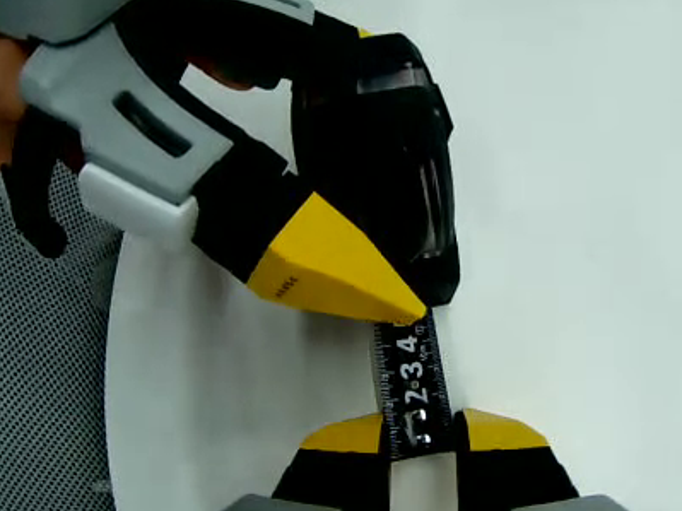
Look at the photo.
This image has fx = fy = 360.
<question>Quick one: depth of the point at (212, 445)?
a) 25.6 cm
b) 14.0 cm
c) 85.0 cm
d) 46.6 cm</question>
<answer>b</answer>
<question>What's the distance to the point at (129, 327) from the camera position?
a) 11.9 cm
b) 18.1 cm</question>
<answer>b</answer>
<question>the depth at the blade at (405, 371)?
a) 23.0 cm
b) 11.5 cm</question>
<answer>b</answer>
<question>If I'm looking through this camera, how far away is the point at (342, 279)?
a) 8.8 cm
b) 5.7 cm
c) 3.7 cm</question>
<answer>a</answer>
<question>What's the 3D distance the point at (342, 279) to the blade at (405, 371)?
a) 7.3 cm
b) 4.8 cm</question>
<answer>b</answer>
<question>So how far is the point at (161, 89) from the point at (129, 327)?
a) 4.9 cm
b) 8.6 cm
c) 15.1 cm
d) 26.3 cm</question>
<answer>c</answer>
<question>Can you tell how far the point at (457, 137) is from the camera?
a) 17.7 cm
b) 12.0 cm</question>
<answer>a</answer>
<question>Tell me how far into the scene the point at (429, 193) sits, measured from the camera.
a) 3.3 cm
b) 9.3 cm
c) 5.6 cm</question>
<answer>b</answer>
